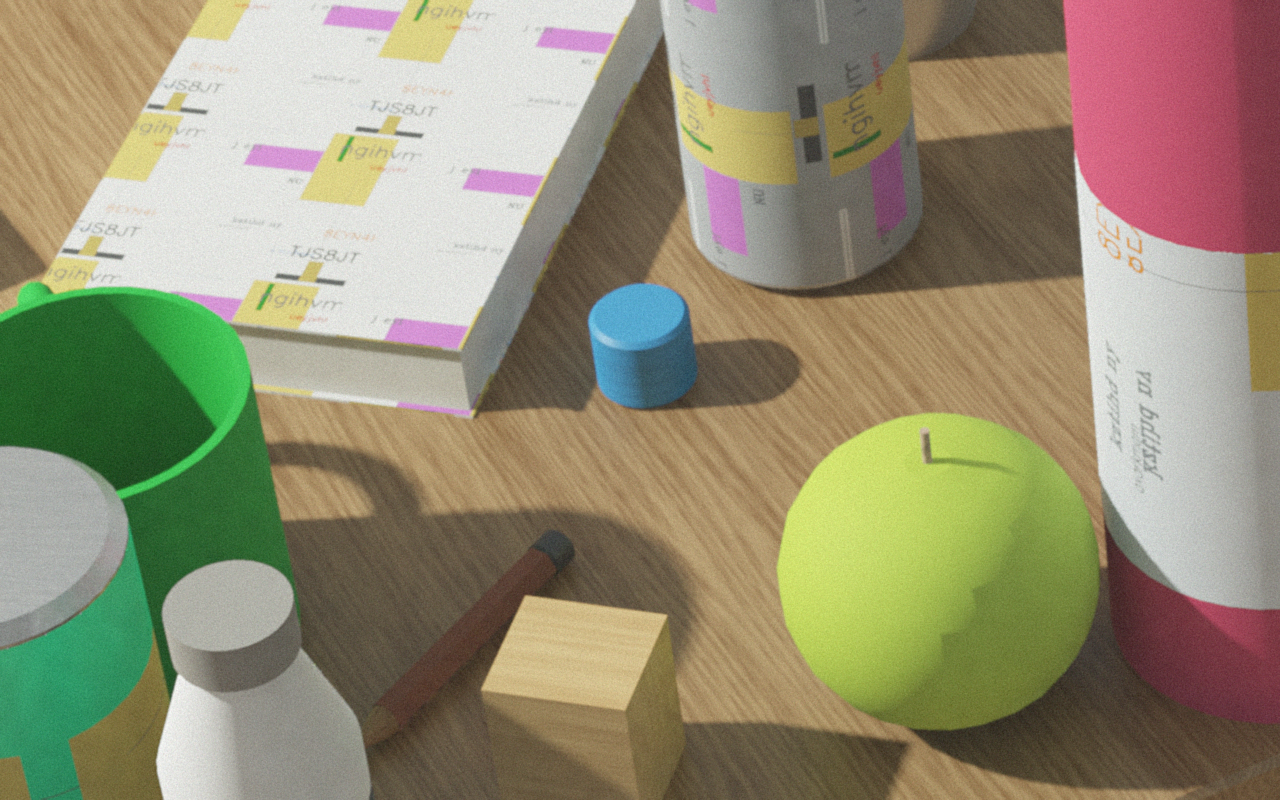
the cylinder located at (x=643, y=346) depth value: 1.52 metres
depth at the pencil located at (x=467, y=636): 1.46 metres
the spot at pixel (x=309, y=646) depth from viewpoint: 1.47 metres
